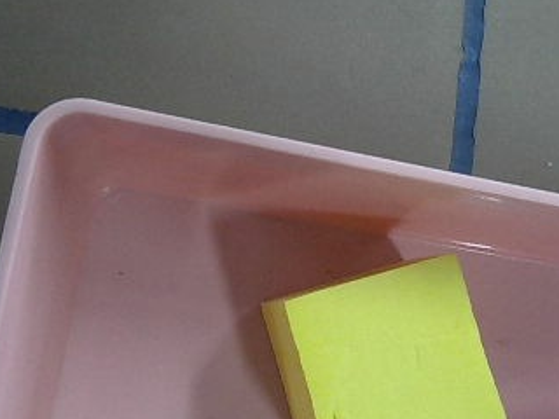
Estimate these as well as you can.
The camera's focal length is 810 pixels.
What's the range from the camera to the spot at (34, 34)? 32.4 cm.
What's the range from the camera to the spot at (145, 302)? 32.0 cm.
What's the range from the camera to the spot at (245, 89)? 33.4 cm.
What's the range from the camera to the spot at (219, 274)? 32.5 cm.
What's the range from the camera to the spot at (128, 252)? 32.1 cm.
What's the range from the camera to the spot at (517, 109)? 35.0 cm.
